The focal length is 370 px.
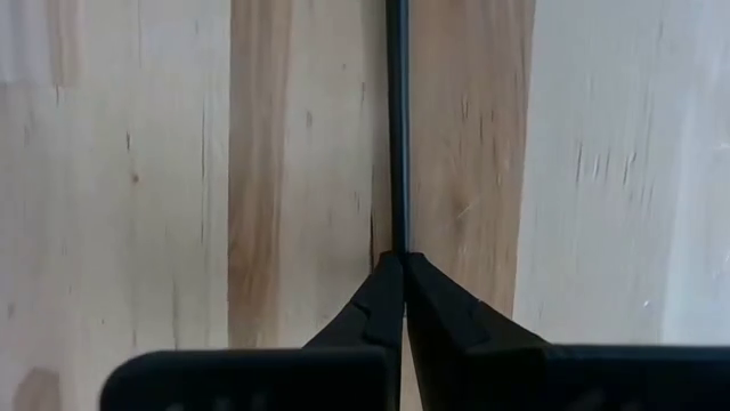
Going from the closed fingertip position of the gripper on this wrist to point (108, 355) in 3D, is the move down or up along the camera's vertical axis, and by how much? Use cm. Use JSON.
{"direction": "down", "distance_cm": 1.7}

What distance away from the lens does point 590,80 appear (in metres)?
0.071

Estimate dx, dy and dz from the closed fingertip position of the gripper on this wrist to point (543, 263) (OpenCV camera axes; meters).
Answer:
(0.026, -0.006, -0.030)

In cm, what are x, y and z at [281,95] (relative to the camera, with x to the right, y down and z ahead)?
(-1.8, -2.2, 7.4)

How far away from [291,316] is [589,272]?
66 mm

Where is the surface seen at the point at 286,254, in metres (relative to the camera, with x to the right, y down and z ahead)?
(-0.019, 0.011, 0.081)

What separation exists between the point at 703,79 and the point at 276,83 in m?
0.083

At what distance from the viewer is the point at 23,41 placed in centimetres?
7.4

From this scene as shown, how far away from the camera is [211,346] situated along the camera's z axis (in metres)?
0.086

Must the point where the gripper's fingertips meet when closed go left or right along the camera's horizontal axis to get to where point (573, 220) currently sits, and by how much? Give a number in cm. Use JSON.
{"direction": "right", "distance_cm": 3.2}

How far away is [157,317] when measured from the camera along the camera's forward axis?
0.085 metres

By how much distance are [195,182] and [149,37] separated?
0.030 metres

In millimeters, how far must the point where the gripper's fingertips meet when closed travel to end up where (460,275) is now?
31

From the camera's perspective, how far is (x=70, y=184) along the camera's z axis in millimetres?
79

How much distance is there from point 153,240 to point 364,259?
0.047 meters

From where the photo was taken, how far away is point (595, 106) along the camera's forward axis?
0.072 metres

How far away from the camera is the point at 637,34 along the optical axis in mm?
69

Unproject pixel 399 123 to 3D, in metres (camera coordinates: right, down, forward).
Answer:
(0.006, -0.017, 0.075)

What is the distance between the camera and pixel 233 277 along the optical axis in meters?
0.082

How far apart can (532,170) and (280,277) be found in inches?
2.30

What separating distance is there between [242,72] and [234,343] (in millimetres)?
60

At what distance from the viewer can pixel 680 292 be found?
79mm
